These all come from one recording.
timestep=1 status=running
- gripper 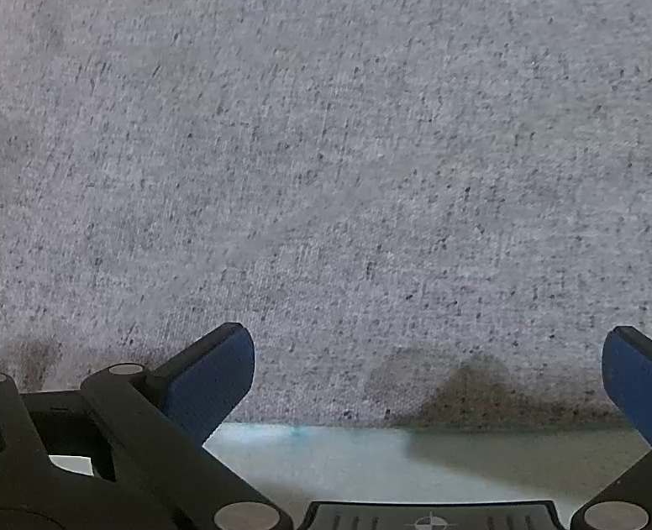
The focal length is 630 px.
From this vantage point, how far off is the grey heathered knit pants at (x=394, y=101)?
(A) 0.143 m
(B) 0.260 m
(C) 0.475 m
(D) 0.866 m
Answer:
B
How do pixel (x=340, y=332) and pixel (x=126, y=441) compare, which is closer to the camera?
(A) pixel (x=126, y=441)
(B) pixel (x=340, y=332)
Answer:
A
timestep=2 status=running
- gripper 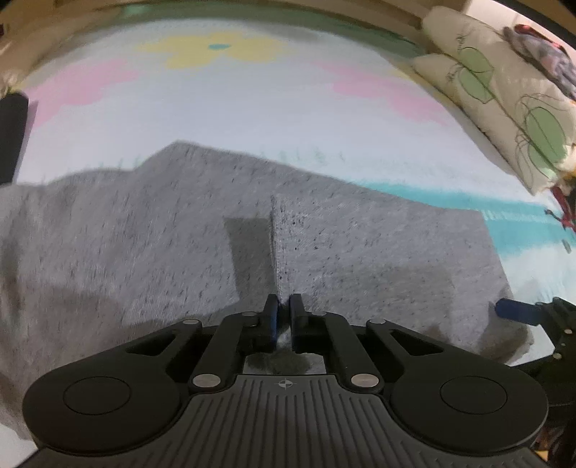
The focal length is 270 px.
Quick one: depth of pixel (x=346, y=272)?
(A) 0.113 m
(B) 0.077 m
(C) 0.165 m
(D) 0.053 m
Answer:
C
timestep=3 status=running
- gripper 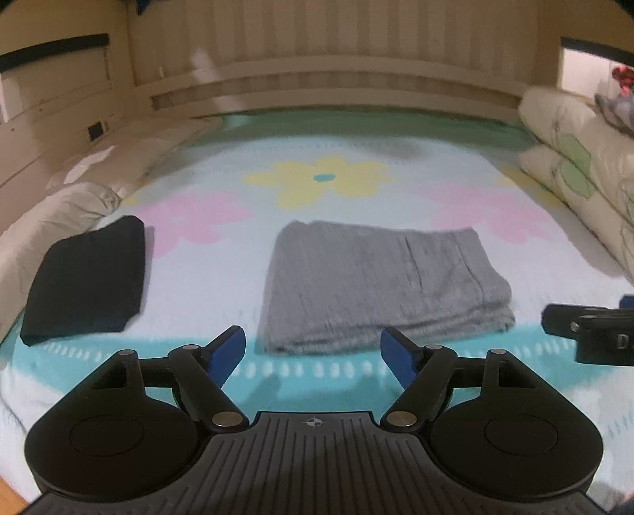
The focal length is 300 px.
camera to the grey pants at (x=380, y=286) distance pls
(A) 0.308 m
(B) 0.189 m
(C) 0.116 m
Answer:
A
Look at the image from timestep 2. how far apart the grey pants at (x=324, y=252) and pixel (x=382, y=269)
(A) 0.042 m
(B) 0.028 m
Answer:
A
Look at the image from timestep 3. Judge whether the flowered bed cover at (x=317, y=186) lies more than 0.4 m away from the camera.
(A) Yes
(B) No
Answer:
A
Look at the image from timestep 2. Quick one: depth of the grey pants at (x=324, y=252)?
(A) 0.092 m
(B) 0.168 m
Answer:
B
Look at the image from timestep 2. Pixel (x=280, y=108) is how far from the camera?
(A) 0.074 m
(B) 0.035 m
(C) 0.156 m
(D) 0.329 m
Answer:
D
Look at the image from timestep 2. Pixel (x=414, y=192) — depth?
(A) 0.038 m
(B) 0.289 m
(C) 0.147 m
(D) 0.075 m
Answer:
B
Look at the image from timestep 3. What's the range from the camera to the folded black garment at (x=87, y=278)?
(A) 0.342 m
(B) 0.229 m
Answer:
A
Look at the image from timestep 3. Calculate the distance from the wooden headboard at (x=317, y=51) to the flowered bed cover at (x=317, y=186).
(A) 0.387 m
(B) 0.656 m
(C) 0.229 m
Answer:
B
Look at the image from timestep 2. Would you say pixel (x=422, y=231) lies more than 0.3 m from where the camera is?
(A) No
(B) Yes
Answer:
A
